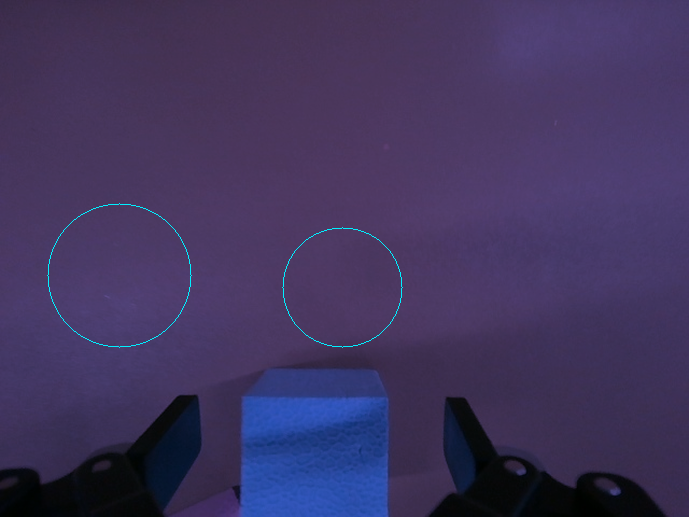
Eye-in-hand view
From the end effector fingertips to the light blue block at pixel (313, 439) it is 9 millimetres.
